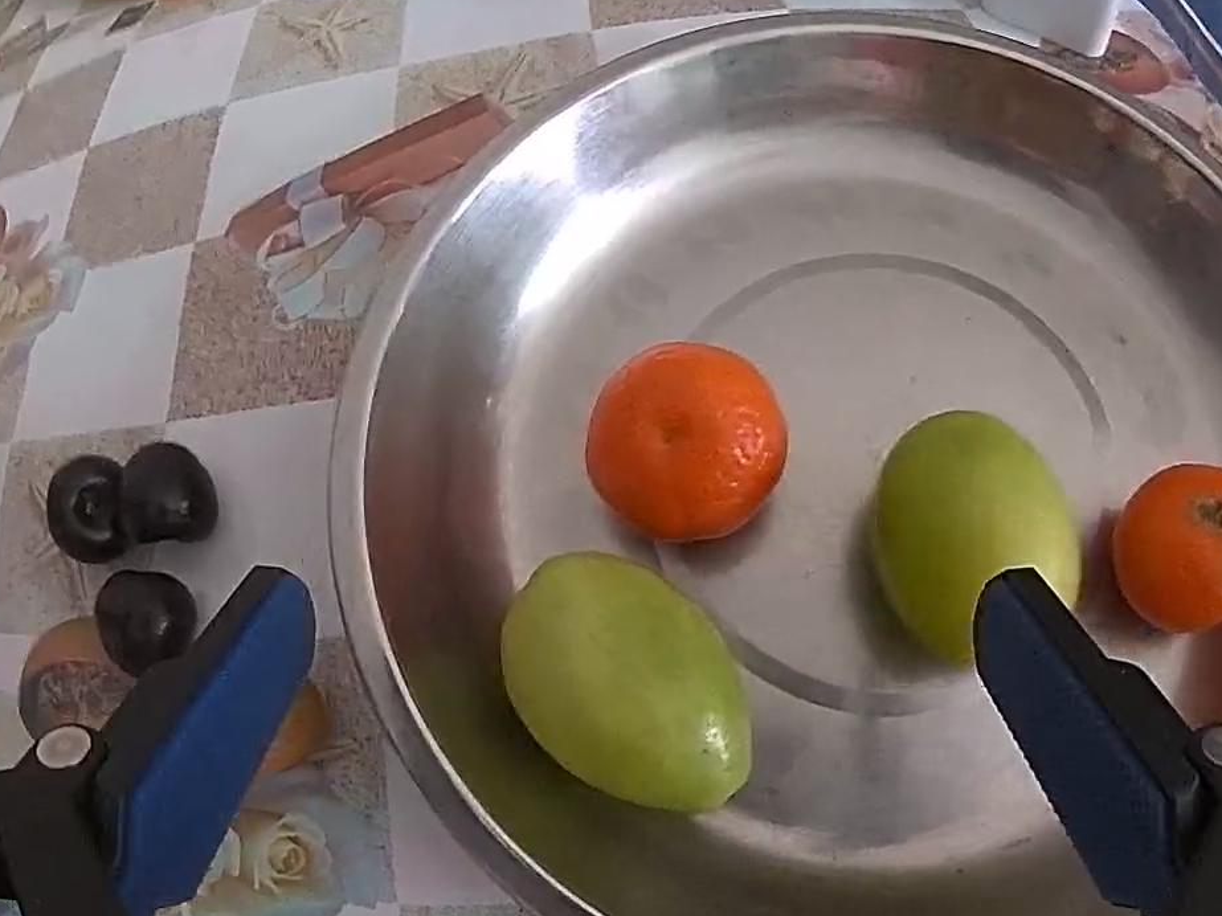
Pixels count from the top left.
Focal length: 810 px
Work out whether the orange at (690, 437) or the wide steel bowl is the more distant one.
The wide steel bowl

will need to grip the orange at (690, 437), how wide is it
Roughly 3.9 cm

